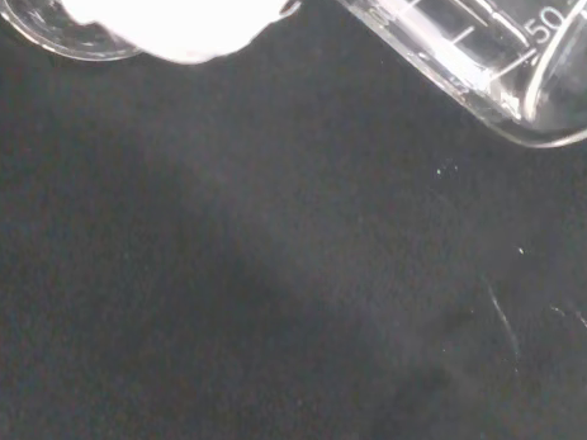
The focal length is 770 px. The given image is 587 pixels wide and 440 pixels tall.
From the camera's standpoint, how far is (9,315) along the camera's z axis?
0.720 ft

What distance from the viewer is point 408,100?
0.891 feet

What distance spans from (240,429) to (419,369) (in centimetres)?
6.2

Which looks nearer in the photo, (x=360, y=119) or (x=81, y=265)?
(x=81, y=265)

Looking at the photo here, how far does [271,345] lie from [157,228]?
5.0cm

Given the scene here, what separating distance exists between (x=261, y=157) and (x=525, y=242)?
101 mm

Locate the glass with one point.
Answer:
(34, 14)

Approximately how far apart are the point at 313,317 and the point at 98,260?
0.225 feet

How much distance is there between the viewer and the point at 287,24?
262mm

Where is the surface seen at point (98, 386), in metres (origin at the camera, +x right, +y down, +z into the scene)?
(-0.055, 0.047, 0.223)

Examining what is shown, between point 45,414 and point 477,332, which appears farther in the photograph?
point 477,332

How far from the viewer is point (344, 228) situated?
25.5 cm

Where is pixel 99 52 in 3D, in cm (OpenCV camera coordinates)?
(-5.9, -5.1, 23.8)

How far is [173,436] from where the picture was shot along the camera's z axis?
0.745 feet

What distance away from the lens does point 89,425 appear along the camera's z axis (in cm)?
22.1

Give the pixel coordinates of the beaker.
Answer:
[510,19]

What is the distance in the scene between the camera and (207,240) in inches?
9.46

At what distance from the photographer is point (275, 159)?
0.252 m
